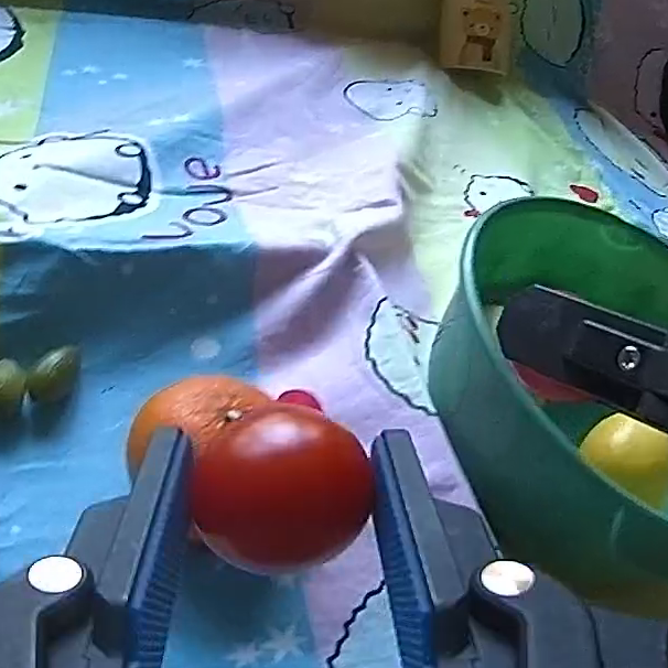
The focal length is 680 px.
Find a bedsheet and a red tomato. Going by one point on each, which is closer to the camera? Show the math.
Bedsheet: at (112, 176), depth: about 36.2 cm
Red tomato: at (283, 491), depth: about 11.2 cm
Comparison: 11.2 < 36.2
Closer: red tomato
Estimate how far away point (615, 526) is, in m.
0.197
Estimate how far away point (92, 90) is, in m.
0.438
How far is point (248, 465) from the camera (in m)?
0.114
